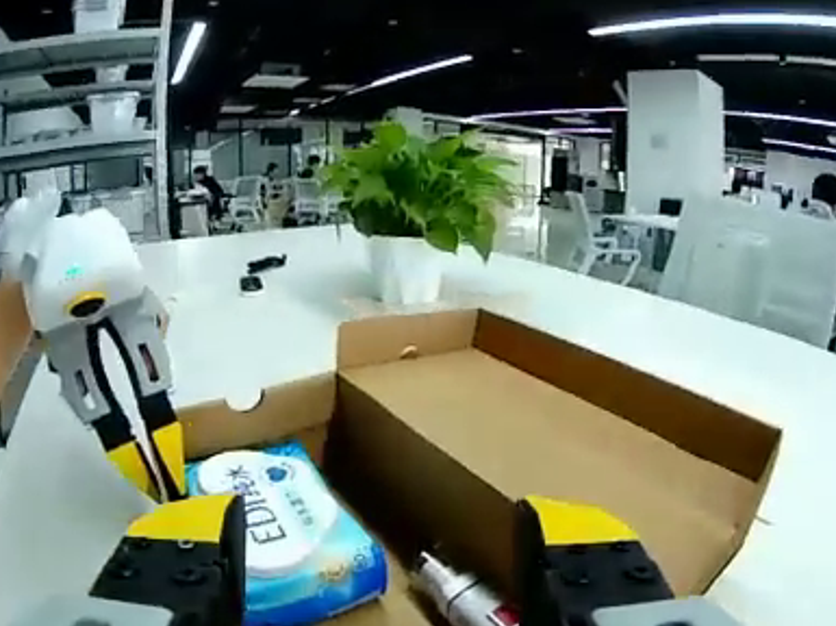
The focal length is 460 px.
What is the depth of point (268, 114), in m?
5.186
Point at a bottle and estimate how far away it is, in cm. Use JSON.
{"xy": [461, 596], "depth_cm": 20.6}
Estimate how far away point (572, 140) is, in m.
4.843
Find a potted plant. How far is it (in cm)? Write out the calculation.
Position in the image: (422, 198)
Endpoints: (374, 137), (459, 244)
Size in pixels = √((459 - 374)² + (244 - 137)²) = 137 px
Physical size ≈ 23.6 cm
Depth = focal length × physical size / size in pixels = 460 × 23.6 / 137 = 79.2 cm
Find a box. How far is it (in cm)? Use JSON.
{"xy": [450, 416], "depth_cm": 28.9}
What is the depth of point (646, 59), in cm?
385.4
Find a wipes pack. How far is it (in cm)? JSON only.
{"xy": [315, 564], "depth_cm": 20.9}
